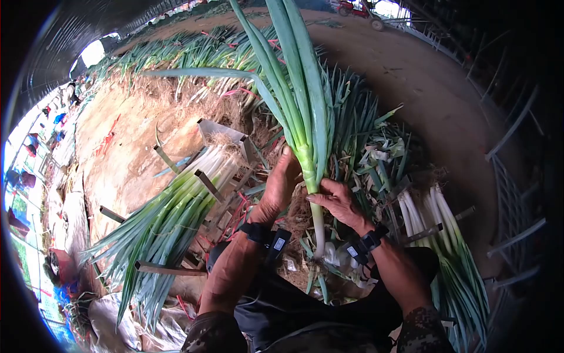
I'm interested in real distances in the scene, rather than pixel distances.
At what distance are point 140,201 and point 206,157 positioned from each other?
0.69 meters

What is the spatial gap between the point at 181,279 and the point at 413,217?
3.787 feet

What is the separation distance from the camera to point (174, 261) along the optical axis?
0.54 m

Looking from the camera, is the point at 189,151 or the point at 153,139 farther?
the point at 153,139

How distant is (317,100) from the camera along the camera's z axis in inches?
11.88

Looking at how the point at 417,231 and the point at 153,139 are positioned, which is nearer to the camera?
the point at 417,231

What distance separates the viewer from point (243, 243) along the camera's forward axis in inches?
13.10

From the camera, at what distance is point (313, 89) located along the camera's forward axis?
11.56 inches

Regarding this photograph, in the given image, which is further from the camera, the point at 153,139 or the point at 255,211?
the point at 153,139

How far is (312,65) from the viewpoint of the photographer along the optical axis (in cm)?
27.1

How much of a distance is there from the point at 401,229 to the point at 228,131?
3.142ft

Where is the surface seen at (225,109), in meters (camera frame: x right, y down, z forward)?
(-0.369, -0.450, 1.127)

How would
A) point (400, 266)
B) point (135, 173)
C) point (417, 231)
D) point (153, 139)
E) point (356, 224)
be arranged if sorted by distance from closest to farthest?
1. point (400, 266)
2. point (356, 224)
3. point (417, 231)
4. point (135, 173)
5. point (153, 139)

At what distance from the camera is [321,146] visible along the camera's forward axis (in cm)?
34.1

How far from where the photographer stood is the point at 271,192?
357 mm

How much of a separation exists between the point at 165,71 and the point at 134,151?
1.37 meters

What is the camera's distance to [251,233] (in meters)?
0.34

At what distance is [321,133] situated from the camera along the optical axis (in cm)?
32.7

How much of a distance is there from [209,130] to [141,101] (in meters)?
1.53

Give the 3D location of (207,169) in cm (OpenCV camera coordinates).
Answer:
(-31.5, -2.8, 74.8)

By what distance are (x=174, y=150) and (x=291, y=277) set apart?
1137 mm

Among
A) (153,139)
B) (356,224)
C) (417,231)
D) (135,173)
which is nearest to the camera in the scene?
(356,224)

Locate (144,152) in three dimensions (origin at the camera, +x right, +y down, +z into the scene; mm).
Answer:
(-1118, -188, 1178)
